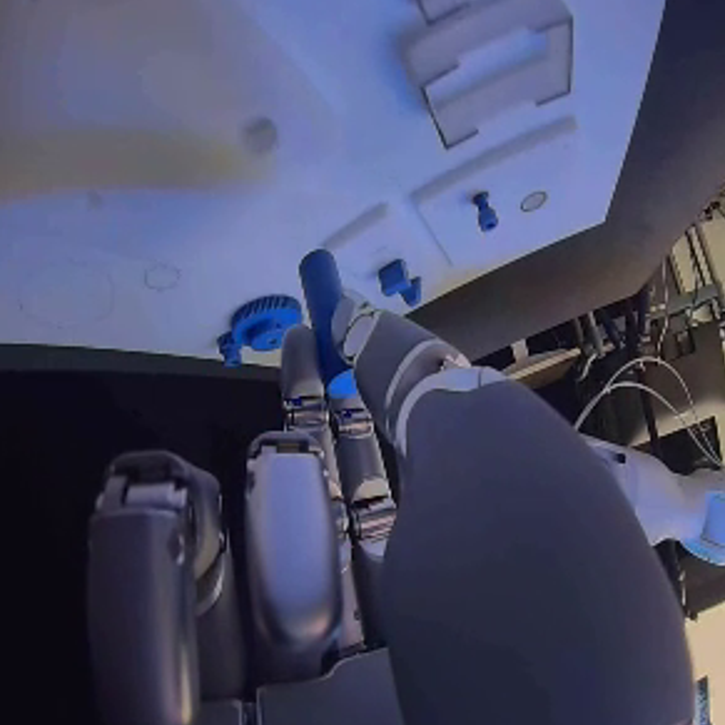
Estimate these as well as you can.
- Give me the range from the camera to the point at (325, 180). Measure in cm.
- About 18.4 cm.
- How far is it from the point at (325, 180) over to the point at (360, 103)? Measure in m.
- Estimated: 0.045 m.
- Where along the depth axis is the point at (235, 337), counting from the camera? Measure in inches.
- Maybe 10.8 in.
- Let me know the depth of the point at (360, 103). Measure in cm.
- Looks like 14.7 cm.
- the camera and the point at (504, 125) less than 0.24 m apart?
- Yes
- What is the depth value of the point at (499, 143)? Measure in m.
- Maybe 0.184 m.
